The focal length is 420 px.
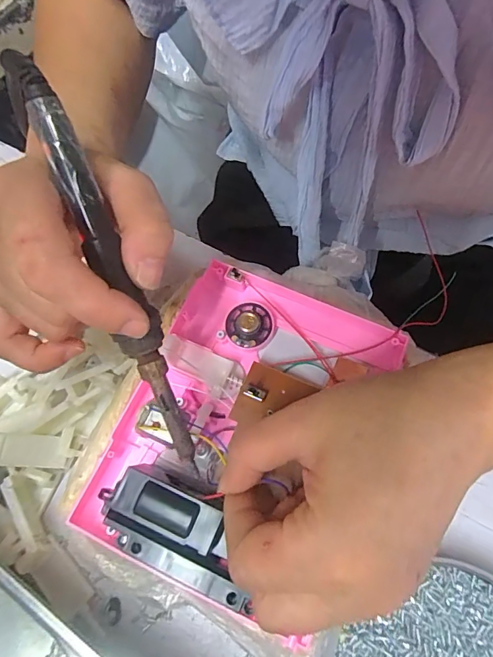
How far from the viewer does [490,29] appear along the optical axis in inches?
6.24

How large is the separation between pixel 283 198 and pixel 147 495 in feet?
0.831

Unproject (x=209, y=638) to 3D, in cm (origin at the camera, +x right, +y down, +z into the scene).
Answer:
(-1.7, 16.4, 24.2)

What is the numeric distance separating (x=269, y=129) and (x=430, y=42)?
93 millimetres

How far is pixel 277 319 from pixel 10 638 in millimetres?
215

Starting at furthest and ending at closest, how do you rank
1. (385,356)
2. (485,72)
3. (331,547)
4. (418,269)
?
(418,269)
(385,356)
(485,72)
(331,547)

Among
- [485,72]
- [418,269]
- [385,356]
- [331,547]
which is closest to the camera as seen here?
[331,547]

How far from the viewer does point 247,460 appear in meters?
0.188

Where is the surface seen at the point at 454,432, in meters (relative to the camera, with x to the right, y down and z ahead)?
(0.083, 0.040, 0.162)

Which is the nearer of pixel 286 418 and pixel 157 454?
pixel 286 418

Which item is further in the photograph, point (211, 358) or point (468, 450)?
point (211, 358)

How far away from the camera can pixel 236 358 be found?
0.260 meters

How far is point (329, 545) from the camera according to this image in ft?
0.483

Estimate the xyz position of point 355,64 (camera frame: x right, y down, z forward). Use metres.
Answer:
(0.058, -0.140, 0.205)

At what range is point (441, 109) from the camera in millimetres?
191

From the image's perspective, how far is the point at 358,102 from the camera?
0.216m

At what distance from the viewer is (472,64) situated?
6.77 inches

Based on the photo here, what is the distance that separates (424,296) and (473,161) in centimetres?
16.6

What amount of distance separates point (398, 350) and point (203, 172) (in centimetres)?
70.2

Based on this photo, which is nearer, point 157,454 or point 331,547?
point 331,547

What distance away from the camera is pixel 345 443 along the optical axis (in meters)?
0.160

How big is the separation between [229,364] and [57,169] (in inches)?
5.24

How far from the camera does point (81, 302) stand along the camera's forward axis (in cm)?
16.5
